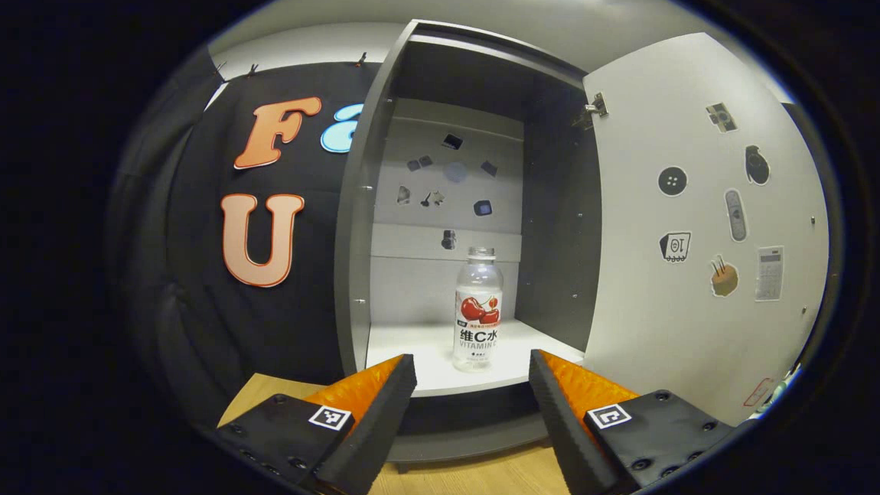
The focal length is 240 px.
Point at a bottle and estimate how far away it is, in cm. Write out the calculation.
Location: (480, 277)
Opposite edges: (455, 308), (500, 311)
Apparent size = √((500 - 455)² + (311 - 308)²) = 45 px
Real size ≈ 2.5 cm
Distance = focal length · real size / apparent size = 240 · 2.5 / 45 = 13.3 cm
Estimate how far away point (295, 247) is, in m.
0.243
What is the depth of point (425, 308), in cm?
23.6
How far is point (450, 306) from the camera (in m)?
0.245
